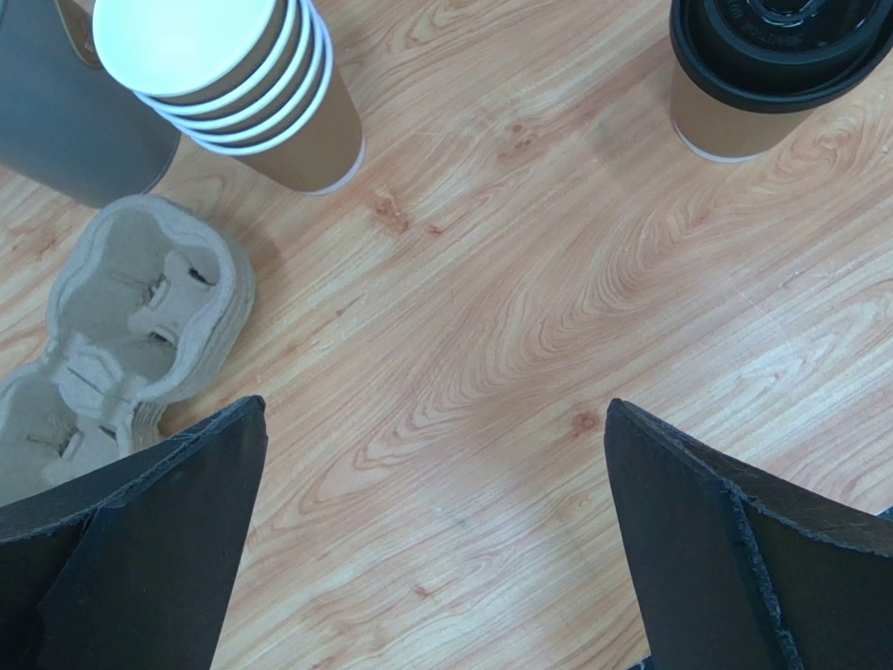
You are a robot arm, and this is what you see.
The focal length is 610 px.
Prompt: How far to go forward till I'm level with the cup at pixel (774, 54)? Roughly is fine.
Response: Close to 15 cm.

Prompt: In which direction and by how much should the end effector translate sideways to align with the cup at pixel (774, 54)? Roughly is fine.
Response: Just about 13 cm to the right.

